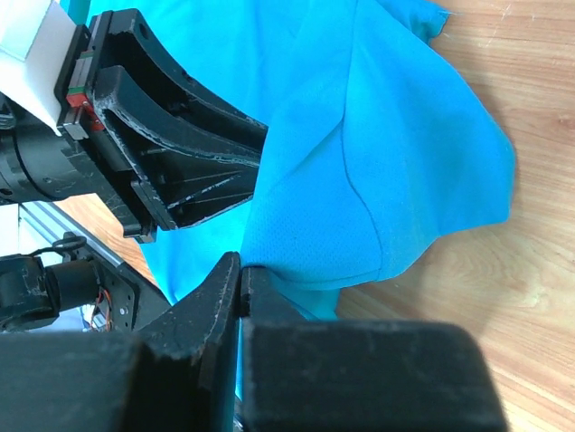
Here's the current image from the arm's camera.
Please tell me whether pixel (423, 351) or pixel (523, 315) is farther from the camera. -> Pixel (523, 315) is further.
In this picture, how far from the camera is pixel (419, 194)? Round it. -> Depth: 19 centimetres.
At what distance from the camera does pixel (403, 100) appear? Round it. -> About 20 centimetres from the camera.
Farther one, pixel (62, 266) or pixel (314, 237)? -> Pixel (62, 266) is farther.
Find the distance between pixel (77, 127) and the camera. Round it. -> About 15 centimetres from the camera.
